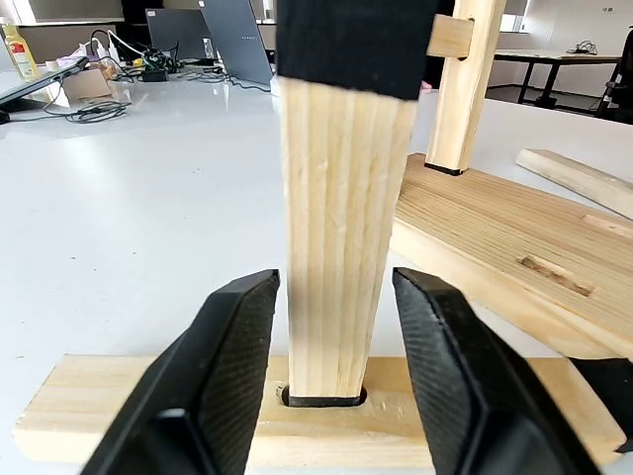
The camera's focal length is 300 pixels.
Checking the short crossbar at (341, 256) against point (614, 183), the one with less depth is the short crossbar at (341, 256).
